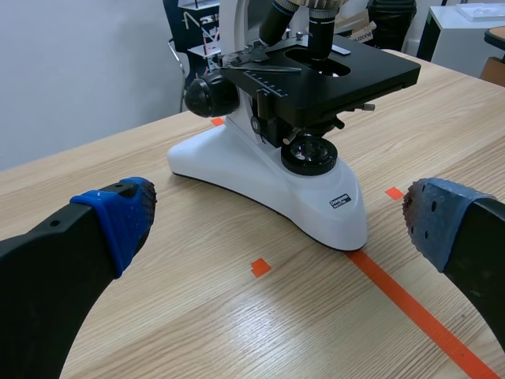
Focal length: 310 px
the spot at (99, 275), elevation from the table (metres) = 0.222
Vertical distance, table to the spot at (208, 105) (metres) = 0.125
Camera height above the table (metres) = 0.296
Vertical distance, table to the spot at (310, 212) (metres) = 0.050
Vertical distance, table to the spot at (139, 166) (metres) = 0.000
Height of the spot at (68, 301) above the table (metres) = 0.228
